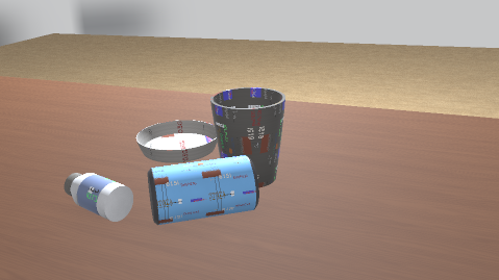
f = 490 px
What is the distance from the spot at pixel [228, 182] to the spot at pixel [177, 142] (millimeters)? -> 267
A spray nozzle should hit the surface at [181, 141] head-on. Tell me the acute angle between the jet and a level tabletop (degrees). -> 90
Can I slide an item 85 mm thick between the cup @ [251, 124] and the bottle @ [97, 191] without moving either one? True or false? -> true
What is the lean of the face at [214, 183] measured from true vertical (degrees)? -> 35
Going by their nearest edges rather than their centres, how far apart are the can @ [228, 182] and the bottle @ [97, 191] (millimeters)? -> 19
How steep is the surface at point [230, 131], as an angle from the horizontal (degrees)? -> 84
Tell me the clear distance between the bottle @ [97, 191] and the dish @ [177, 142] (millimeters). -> 117
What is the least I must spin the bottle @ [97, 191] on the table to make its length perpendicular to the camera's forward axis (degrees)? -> 36
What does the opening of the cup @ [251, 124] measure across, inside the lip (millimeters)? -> 91
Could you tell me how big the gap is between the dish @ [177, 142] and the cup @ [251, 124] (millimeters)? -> 51
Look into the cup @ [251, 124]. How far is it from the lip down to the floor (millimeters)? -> 106
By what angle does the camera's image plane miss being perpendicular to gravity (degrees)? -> 68
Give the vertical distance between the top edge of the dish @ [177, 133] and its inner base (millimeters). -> 21
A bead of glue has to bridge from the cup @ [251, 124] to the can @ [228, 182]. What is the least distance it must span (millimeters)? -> 12
